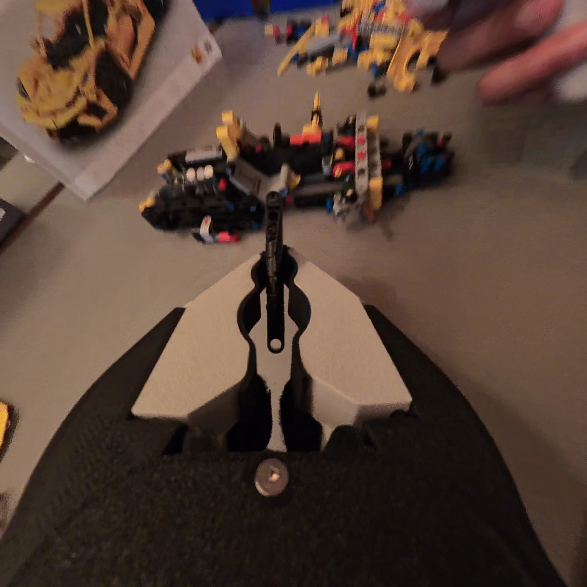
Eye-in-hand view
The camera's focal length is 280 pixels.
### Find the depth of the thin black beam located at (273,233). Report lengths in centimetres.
~12 cm

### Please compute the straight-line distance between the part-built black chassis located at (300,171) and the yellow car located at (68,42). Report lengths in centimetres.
~25 cm

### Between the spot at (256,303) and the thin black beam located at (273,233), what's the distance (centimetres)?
~3 cm

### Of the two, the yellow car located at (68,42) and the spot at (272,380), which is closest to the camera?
the spot at (272,380)

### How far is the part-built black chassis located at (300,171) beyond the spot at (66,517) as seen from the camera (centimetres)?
~17 cm

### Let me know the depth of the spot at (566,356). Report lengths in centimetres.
~15 cm

